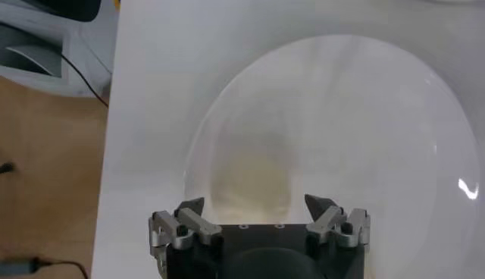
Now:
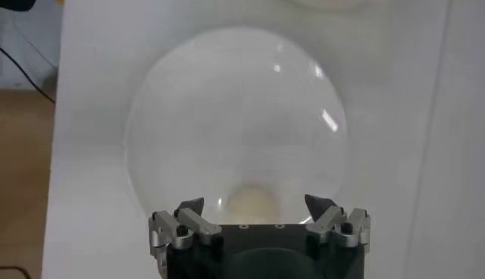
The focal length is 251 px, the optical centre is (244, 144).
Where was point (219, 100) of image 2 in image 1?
[298, 127]
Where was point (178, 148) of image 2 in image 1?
[243, 187]
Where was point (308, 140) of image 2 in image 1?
[414, 181]
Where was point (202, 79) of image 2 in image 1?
[278, 100]
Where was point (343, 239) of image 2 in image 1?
on the gripper
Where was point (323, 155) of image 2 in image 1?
[435, 202]
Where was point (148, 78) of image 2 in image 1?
[211, 101]
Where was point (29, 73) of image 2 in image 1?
[90, 81]
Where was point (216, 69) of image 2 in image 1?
[296, 87]
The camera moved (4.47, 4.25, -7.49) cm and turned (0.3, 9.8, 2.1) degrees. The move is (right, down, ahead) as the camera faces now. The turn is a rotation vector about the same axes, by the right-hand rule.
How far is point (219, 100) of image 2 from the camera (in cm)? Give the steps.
Match in image 1: (298, 127)
Lens distortion: small
With the camera's turn undone = (298, 127) rotated by (-0.3, -9.8, -2.1) degrees = (254, 128)
Disparity in x = 254 − 219 = 35 px
Pixels from centre = 254 − 244 = 10 px
Depth = (focal length × move right − pixels from centre × move ahead) / disparity = (251 × 4.47 − 10 × (-7.49)) / 35 = (1121.97 − (-74.9)) / 35 = 1196.87 / 35 = 34.2 cm
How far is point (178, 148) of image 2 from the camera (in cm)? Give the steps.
Match in image 1: (243, 187)
Lens distortion: small
With the camera's turn undone = (243, 187) rotated by (-0.3, -9.8, -2.1) degrees = (201, 190)
Disparity in y = 190 − 148 = 42 px
Pixels from centre = 190 − 144 = 46 px
Depth = (focal length × move down − pixels from centre × move ahead) / disparity = (251 × 4.25 − 46 × (-7.49)) / 42 = (1066.75 − (-344.54)) / 42 = 1411.29 / 42 = 33.6 cm
